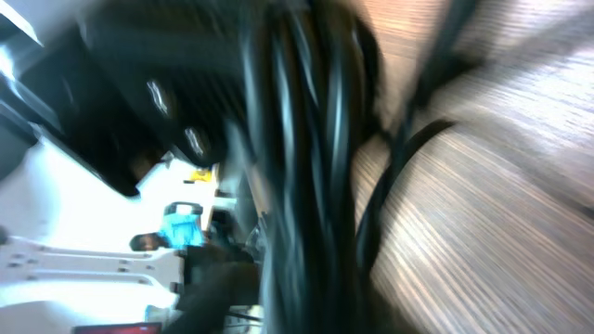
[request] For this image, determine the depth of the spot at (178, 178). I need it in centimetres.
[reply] Roughly 228.5 centimetres.
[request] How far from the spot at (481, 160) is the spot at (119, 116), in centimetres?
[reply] Close to 21.1 centimetres.
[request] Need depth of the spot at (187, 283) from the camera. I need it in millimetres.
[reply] 390 millimetres.
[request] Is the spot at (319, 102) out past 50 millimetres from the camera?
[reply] yes
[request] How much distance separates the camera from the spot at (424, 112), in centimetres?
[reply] Roughly 25.5 centimetres.
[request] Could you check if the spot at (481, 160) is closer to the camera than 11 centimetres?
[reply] no
